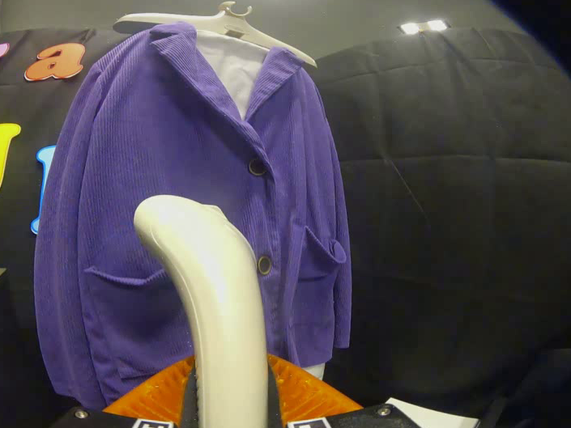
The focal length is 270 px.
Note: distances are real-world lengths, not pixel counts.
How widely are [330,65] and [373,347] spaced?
1195mm

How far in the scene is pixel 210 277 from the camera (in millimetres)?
111

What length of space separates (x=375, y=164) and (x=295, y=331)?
64.6 cm

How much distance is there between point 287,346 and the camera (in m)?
0.277

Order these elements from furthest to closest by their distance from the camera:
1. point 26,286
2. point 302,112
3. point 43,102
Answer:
point 43,102 > point 26,286 > point 302,112

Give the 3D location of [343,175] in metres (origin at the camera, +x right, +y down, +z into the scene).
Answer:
(0.197, -0.146, 0.865)

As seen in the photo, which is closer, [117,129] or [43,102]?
[117,129]

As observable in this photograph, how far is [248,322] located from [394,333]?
0.716 metres

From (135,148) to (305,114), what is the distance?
25.0 centimetres

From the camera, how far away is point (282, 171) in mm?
322

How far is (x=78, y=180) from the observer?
0.584 ft

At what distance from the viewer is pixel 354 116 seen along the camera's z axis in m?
0.855

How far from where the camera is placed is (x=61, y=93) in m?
0.537

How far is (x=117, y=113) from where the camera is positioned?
0.198m

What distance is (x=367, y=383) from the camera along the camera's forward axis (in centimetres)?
64.9

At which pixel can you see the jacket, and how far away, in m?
(138, 156), 0.211 m

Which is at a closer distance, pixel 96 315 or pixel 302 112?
pixel 96 315

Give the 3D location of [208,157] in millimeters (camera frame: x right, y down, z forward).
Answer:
(-76, -68, 260)
